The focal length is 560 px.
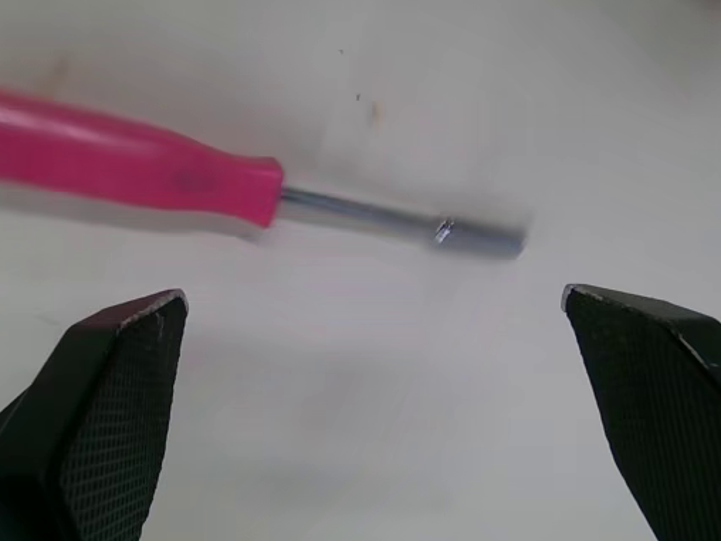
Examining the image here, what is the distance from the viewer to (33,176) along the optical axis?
0.13 meters

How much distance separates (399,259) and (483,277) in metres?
0.03

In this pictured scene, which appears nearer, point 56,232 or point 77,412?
point 77,412

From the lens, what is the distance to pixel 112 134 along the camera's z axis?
0.431 feet

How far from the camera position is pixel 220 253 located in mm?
161

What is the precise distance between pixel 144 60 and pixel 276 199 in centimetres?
5.0

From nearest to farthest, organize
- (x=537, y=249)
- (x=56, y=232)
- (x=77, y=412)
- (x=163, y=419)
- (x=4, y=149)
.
1. (x=77, y=412)
2. (x=163, y=419)
3. (x=4, y=149)
4. (x=56, y=232)
5. (x=537, y=249)

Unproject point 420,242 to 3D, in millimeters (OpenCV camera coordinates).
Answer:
(20, -9, 184)

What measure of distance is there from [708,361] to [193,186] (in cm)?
11.7

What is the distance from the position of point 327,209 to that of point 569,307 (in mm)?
85

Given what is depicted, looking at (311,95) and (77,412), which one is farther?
(311,95)

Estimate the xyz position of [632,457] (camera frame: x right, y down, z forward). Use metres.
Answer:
(0.040, 0.028, 0.084)

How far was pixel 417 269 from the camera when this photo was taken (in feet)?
0.61

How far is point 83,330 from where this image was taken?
0.237ft

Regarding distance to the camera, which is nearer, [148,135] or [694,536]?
[694,536]

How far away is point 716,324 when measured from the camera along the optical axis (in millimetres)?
76

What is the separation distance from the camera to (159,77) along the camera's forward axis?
0.14 metres

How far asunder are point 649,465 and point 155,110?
0.439 ft

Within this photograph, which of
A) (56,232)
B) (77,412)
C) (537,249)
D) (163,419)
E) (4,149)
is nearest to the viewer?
(77,412)

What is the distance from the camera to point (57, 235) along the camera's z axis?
0.476 ft

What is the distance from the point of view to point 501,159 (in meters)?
0.18

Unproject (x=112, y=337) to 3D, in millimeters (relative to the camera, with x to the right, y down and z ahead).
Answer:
(-32, 9, 70)

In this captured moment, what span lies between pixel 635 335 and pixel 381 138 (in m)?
0.10
